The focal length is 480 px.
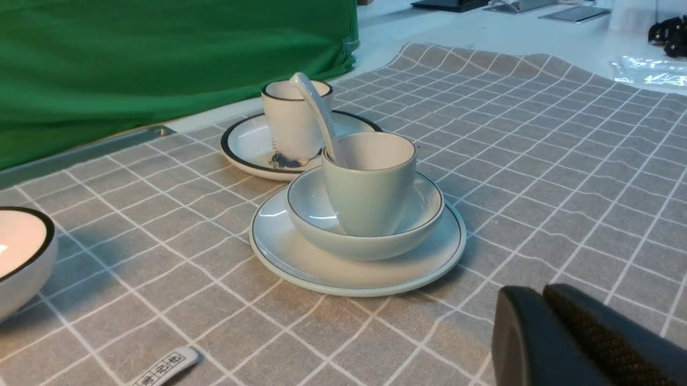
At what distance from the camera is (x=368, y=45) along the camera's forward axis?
105.8cm

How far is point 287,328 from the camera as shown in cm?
33.2

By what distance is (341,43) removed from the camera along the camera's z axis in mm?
872

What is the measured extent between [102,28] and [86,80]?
0.064 m

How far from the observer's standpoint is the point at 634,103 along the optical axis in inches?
29.02

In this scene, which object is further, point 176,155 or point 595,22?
point 595,22

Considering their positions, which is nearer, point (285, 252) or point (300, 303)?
point (300, 303)

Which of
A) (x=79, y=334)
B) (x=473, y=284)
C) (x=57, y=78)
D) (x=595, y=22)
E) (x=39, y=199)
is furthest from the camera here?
(x=595, y=22)

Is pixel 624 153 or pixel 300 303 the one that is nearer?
pixel 300 303

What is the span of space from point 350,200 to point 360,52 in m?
0.710

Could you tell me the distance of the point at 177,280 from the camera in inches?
14.69

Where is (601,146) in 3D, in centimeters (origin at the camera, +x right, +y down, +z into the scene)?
(31.6, -6.5, 60.1)

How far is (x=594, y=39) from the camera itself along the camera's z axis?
112.1cm

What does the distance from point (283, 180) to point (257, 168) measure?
2.9 cm

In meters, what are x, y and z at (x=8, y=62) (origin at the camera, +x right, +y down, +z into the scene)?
(-0.354, -0.144, 0.511)

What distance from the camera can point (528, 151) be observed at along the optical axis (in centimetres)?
58.7

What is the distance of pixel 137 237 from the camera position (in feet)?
1.392

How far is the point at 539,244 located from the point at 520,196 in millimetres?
83

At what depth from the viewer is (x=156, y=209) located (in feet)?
1.524

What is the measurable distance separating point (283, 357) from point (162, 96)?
0.463 m

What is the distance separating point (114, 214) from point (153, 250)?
78 millimetres

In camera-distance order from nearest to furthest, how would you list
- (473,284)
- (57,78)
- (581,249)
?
(473,284) → (581,249) → (57,78)

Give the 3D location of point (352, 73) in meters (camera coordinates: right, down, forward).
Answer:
(0.013, -0.224, 0.867)
